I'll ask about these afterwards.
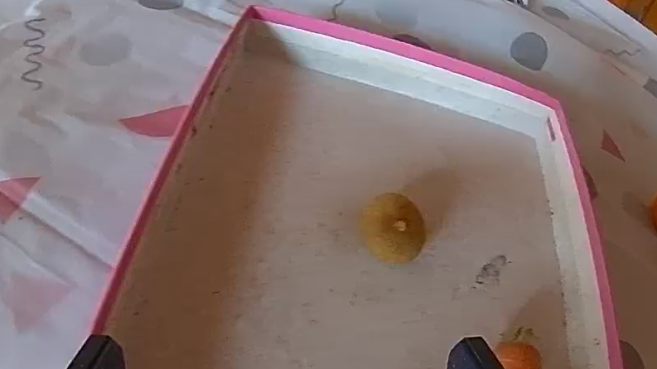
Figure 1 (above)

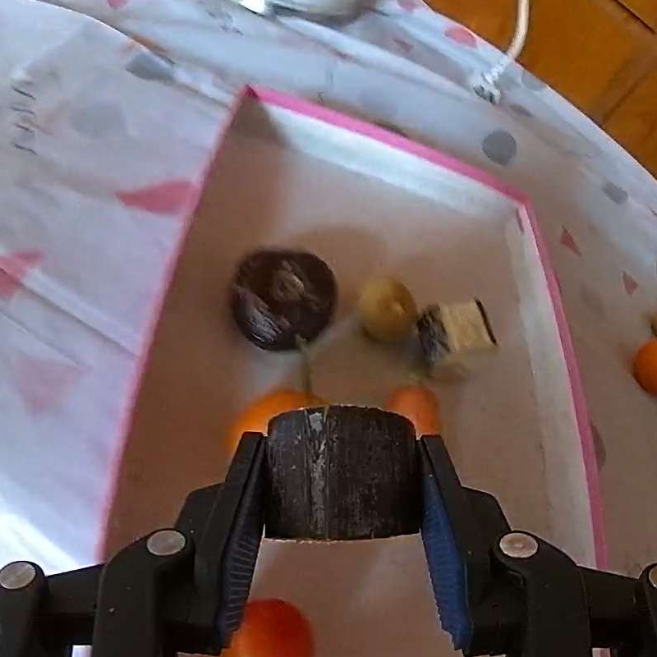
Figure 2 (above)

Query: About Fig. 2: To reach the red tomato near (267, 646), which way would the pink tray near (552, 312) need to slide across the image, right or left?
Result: left
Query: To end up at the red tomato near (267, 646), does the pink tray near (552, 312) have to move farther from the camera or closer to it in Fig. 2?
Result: closer
